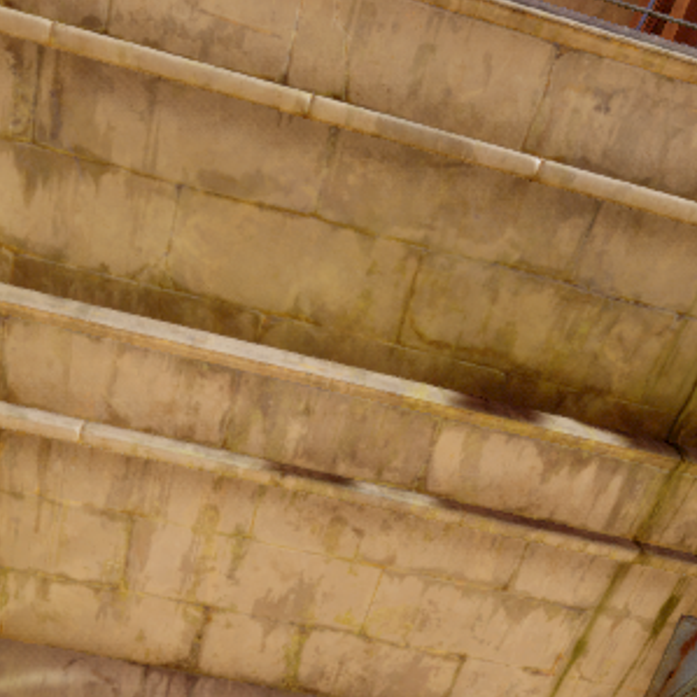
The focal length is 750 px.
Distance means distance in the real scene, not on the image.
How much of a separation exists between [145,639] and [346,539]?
1673 millimetres

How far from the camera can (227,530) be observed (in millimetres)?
4883

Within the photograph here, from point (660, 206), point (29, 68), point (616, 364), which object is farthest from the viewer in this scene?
point (616, 364)

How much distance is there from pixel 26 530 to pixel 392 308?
9.28 feet

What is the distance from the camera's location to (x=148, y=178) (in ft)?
14.6

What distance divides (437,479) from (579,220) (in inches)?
69.7

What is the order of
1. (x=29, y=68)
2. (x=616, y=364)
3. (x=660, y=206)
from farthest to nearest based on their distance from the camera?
(x=616, y=364) > (x=660, y=206) > (x=29, y=68)

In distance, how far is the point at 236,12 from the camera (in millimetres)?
4276

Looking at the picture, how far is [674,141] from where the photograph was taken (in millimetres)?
4703

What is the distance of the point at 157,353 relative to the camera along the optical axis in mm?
4507

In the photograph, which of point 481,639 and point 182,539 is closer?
point 182,539

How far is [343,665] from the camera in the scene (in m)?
5.29

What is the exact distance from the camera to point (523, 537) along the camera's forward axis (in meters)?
4.96

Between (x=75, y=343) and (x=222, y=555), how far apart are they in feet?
5.65

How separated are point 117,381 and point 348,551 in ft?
6.32

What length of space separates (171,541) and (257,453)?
89 centimetres

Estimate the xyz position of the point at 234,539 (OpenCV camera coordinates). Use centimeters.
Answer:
(-79, 132, 491)

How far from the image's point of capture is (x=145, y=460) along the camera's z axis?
15.4 feet

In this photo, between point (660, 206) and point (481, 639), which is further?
point (481, 639)

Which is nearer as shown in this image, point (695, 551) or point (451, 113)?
point (451, 113)

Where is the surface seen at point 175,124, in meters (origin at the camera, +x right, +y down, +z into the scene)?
(-0.98, -1.20, 4.38)

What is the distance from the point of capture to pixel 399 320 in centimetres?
482

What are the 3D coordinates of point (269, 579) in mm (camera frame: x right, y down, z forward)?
(-564, 1636, 5022)
